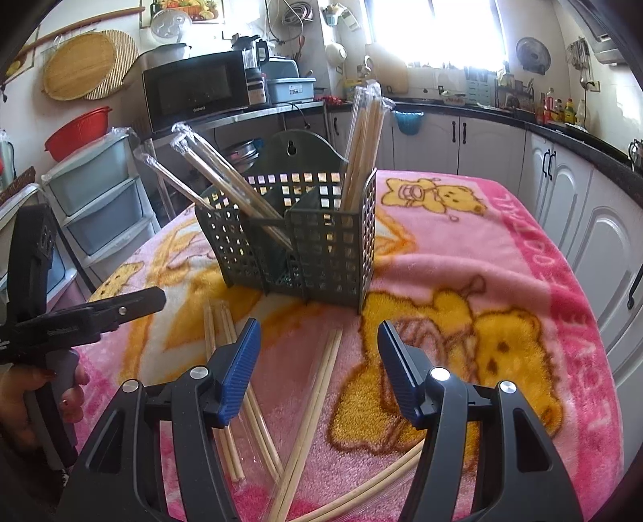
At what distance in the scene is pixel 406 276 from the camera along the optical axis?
262mm

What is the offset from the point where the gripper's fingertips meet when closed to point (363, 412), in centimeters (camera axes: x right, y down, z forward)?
(3.2, 7.3, 2.6)

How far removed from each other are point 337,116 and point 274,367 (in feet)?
5.25

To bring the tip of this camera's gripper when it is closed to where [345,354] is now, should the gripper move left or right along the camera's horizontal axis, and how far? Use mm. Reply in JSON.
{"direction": "right", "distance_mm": 21}

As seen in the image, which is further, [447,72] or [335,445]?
[447,72]

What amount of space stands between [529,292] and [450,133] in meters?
1.29

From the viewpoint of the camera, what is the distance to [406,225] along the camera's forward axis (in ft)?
1.17

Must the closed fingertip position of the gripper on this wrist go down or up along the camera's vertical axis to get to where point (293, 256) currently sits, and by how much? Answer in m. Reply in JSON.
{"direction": "up", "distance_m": 0.044}

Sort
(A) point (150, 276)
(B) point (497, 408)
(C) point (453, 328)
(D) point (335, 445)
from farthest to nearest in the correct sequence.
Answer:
1. (A) point (150, 276)
2. (C) point (453, 328)
3. (D) point (335, 445)
4. (B) point (497, 408)

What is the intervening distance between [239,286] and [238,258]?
0.156 feet

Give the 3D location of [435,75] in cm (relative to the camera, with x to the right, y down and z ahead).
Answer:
(87.7, -142.7, 129.5)

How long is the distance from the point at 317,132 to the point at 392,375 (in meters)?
1.71

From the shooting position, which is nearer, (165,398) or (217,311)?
(165,398)

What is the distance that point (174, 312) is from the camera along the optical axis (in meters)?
0.27

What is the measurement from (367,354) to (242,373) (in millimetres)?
136

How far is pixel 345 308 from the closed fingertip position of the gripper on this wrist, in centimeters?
11.6

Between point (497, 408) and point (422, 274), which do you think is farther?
point (422, 274)

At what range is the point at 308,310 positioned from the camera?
0.25 metres

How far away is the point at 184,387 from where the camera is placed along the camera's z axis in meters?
0.06

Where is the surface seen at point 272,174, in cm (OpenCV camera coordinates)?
(-5.2, -10.0, 25.8)

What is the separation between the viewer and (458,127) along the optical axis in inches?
41.58

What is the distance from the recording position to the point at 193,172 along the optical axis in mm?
1037

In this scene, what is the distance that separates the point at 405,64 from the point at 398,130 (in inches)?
30.65

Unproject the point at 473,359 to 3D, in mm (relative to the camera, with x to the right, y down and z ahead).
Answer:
(132, 82, 170)

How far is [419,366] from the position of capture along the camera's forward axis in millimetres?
80

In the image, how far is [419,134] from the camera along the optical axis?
120.7 cm

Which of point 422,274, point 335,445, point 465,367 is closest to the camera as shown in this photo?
point 335,445
